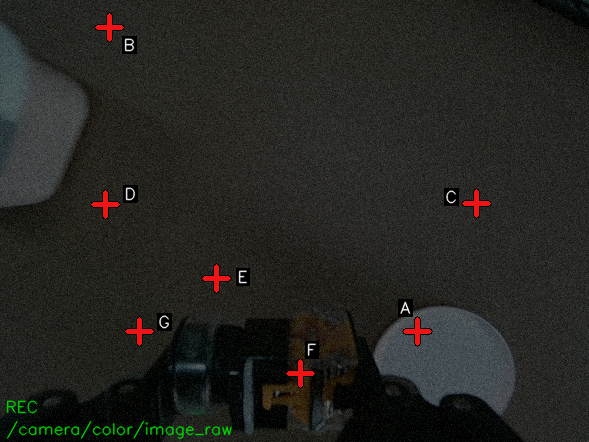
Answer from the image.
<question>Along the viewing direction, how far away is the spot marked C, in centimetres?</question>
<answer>46.8</answer>
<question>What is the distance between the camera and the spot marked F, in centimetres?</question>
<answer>11.4</answer>
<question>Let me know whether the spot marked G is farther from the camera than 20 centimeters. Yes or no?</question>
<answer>yes</answer>
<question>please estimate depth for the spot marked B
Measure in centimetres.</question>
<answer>50.6</answer>
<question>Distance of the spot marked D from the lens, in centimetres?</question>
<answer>52.5</answer>
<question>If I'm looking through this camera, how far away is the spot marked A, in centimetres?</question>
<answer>48.5</answer>
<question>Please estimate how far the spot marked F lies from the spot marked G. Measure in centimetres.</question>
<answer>49.6</answer>
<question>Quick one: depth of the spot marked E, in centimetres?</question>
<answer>51.4</answer>
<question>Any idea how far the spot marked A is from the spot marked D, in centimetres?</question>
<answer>48.3</answer>
